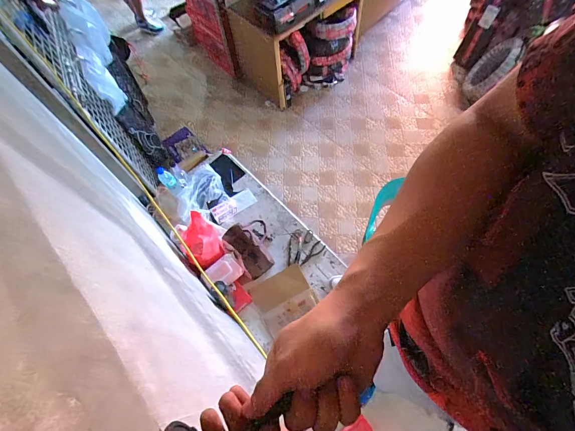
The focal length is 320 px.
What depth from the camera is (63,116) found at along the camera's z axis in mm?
1057

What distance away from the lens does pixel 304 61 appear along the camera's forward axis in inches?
89.97

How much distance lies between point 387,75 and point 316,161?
3.396 feet

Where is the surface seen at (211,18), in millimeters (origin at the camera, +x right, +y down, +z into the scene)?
(-493, -1284, 2059)

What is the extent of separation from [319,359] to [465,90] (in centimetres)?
279.6

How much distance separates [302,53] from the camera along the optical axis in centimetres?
221.2

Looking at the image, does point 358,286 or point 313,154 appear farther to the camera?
point 313,154

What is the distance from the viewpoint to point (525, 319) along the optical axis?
1.103 ft

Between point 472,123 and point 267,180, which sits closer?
point 472,123

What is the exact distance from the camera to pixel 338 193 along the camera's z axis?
86.84 inches

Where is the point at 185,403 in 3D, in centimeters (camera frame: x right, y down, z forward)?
(-10.1, 18.7, 31.4)

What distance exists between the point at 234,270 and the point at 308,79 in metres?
1.80

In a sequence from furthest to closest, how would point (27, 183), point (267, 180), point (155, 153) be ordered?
1. point (267, 180)
2. point (155, 153)
3. point (27, 183)

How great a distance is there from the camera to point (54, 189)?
1.555 feet

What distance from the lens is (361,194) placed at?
2.21m

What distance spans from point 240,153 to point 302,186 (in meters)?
0.53

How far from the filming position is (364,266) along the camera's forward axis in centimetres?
27.3

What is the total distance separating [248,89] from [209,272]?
1.60 meters

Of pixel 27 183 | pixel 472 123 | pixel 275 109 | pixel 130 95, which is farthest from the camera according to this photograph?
pixel 275 109

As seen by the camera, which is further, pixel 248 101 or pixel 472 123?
pixel 248 101

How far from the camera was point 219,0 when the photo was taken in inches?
72.17

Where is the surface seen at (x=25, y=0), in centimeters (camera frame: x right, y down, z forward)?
(-98.1, -80.6, 118.1)

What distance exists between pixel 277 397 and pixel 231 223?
48.96 inches
